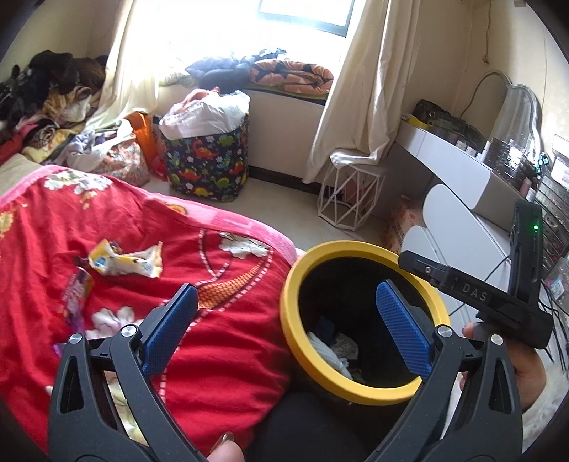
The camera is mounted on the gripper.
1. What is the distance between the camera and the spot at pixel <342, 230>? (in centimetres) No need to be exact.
132 centimetres
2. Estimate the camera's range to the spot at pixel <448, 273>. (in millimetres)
122 millimetres
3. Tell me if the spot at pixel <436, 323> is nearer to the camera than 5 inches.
no
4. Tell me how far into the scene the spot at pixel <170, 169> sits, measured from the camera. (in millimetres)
1151 millimetres
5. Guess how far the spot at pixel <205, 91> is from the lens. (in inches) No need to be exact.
39 inches
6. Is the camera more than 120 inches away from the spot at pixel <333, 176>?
no
